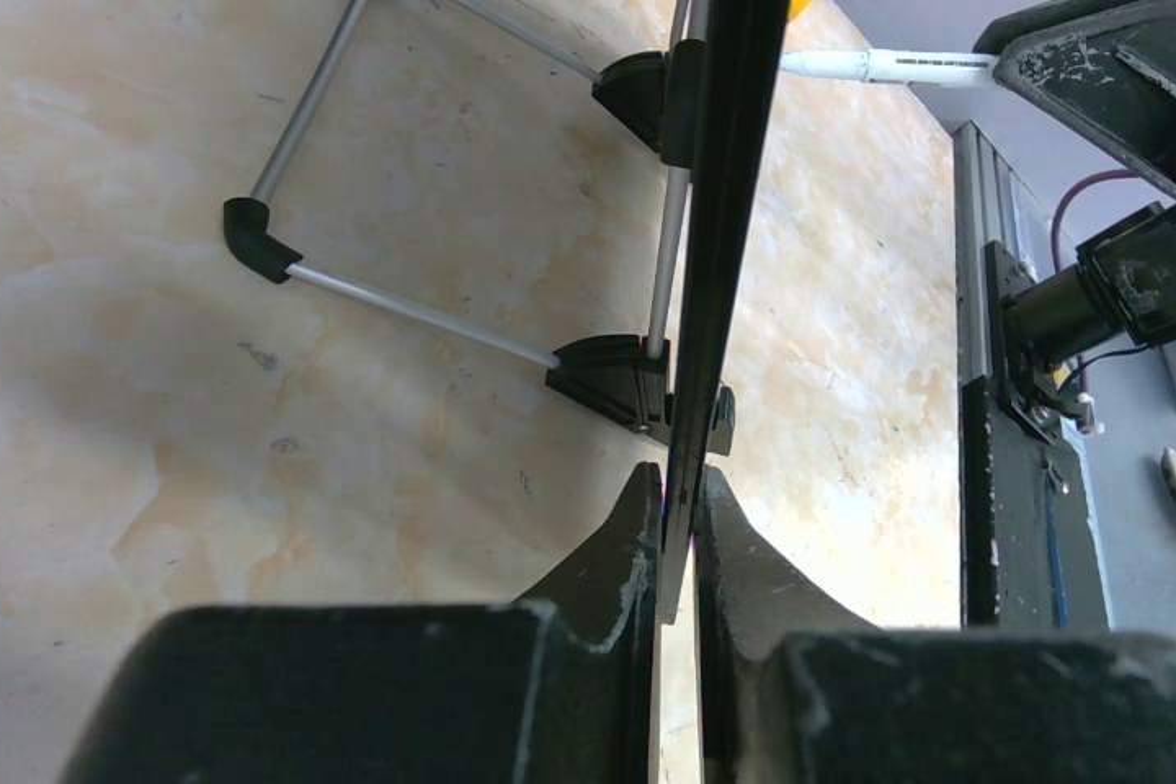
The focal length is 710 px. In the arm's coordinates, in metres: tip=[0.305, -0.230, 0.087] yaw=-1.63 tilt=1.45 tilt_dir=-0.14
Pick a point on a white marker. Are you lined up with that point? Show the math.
White marker: at (939, 69)
Going straight down, the gripper lands at: (521, 579)
Offset right in the image ≈ 0.067 m
Offset up in the image ≈ 0.140 m
Image right, in the arm's axes = (cos(yaw), sin(yaw)) = (cos(-1.63), sin(-1.63)) = (-0.059, -0.998)
Image up, in the arm's axes = (-sin(yaw), cos(yaw)) = (0.998, -0.059)
Move = offset right · image right + offset up · image up = 0.067 · (-0.059, -0.998) + 0.140 · (0.998, -0.059) = (0.136, -0.075) m
Goal = tip + move = (0.305, -0.230) + (0.136, -0.075) = (0.441, -0.305) m
Distance to move = √(0.136² + (-0.075)²) = 0.155 m
Lined up (within 0.02 m)? 0.155 ≥ 0.02, so no
